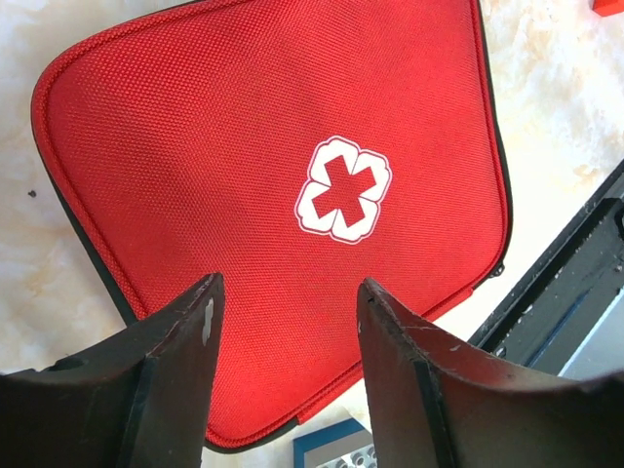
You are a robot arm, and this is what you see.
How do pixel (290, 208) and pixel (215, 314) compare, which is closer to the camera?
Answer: pixel (215, 314)
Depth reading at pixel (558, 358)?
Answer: 0.541 meters
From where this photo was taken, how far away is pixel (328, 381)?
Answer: 0.255 meters
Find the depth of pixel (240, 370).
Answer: 0.218 meters
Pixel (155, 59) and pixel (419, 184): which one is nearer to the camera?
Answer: pixel (155, 59)
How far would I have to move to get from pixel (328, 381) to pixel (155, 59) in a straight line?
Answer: 0.197 meters
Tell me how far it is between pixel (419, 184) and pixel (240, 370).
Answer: 0.151 meters
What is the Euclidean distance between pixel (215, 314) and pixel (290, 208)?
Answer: 0.098 meters
